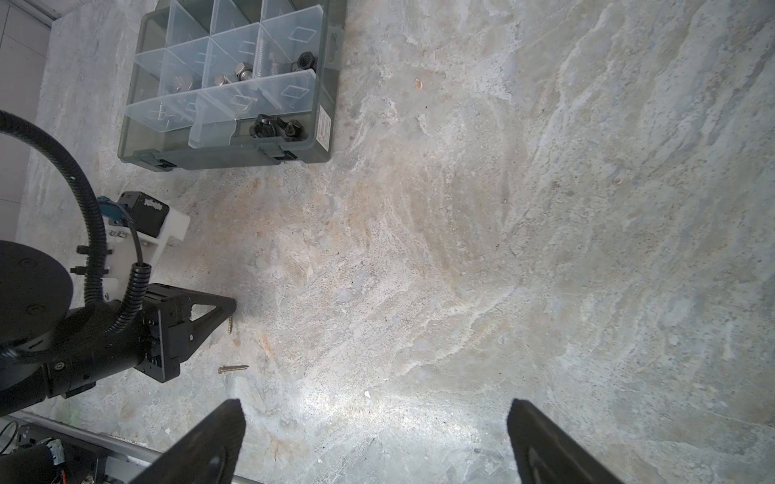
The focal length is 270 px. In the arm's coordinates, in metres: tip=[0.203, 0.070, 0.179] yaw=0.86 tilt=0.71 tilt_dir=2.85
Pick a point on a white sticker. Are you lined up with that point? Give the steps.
White sticker: at (324, 119)
Going straight down, the gripper lands at: (431, 348)
Offset right in the image: about -0.099 m
Offset up in the image: about 0.219 m
Image right, in the arm's axes = (cos(yaw), sin(yaw)) = (cos(0.86), sin(0.86)) = (0.652, 0.758)
Image up, in the arm's axes = (-sin(yaw), cos(yaw)) = (-0.758, 0.652)
Move = offset right * image right + offset up * image up = -0.099 * (0.652, 0.758) + 0.219 * (-0.758, 0.652) = (-0.231, 0.068) m
Goal = tip + move = (0.203, 0.070) + (-0.231, 0.068) = (-0.028, 0.138) m
Length of the move = sqrt((-0.231)^2 + 0.068^2) = 0.241 m
Lined up (within 0.02 m)? 0.241 >= 0.02, so no
